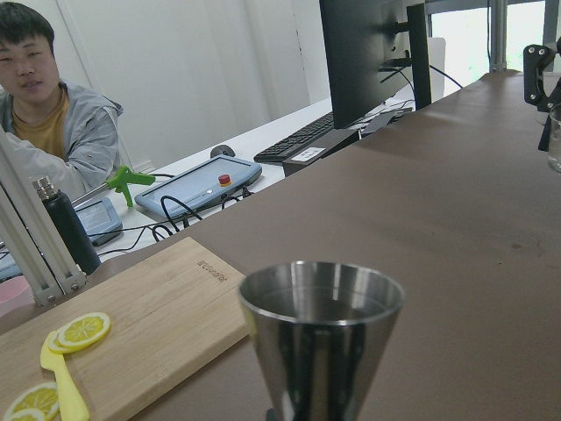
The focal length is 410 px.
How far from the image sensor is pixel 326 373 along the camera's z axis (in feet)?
0.336

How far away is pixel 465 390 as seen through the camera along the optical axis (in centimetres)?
33.6

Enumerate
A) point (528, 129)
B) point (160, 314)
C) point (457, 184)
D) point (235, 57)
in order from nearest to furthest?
point (160, 314)
point (457, 184)
point (528, 129)
point (235, 57)

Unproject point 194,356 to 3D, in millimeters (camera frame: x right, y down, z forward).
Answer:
(-88, 146, 414)

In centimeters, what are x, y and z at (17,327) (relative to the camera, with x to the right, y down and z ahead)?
(-33.9, 14.7, 52.1)

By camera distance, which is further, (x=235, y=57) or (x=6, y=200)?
(x=235, y=57)

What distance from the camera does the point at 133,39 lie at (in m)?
2.364

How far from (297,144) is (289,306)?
1091mm

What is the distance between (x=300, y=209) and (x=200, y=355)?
322mm

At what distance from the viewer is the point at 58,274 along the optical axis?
0.574 m

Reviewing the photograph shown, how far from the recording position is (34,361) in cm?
45.6

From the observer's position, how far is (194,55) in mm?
2596

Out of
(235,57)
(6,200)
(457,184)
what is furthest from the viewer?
(235,57)

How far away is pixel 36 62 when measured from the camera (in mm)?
1140

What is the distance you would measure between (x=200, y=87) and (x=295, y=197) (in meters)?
2.187

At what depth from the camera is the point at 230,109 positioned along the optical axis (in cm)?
284.5

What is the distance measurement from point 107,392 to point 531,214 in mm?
540

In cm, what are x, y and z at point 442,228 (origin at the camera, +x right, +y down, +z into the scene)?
(21.5, 2.1, 54.4)

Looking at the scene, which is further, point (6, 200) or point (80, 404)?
point (6, 200)

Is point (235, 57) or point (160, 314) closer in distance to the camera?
point (160, 314)

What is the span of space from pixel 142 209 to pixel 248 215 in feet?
1.626

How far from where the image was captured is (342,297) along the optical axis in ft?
0.451

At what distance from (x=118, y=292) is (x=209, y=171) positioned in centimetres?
65.1
